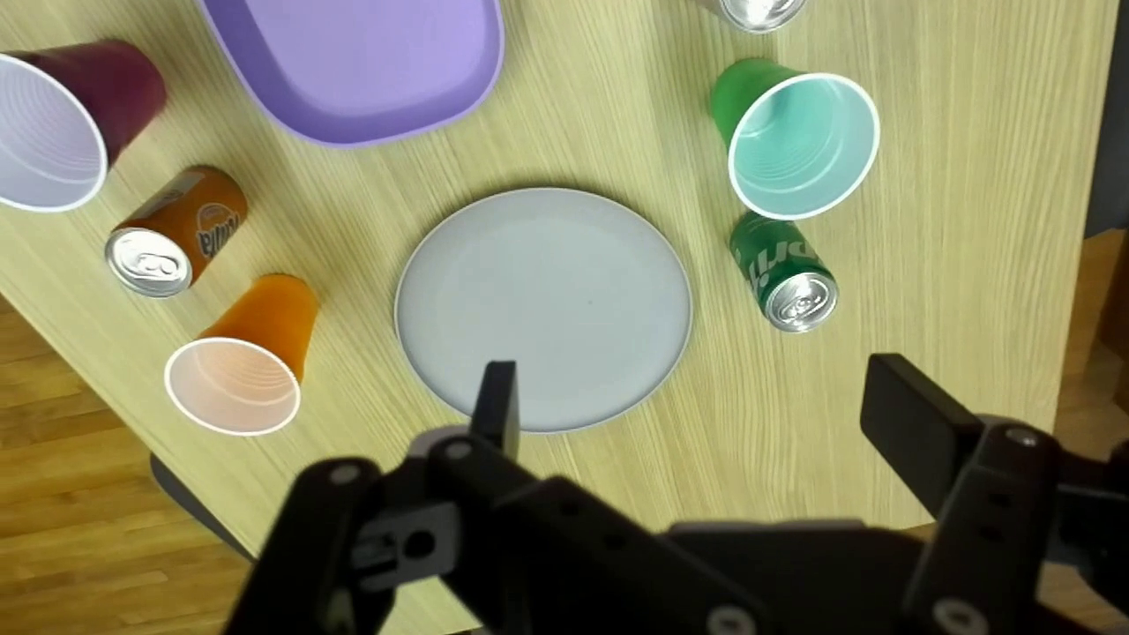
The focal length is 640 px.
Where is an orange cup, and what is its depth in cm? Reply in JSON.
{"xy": [264, 326], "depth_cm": 47.2}
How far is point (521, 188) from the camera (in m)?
0.522
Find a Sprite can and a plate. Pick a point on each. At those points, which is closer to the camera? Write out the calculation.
Sprite can: at (783, 272), depth ≈ 46.4 cm
Plate: at (544, 300), depth ≈ 57.7 cm
Compare the depths: 46.4 < 57.7
Closer to the camera: Sprite can
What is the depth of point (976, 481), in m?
0.094
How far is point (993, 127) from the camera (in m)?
0.516
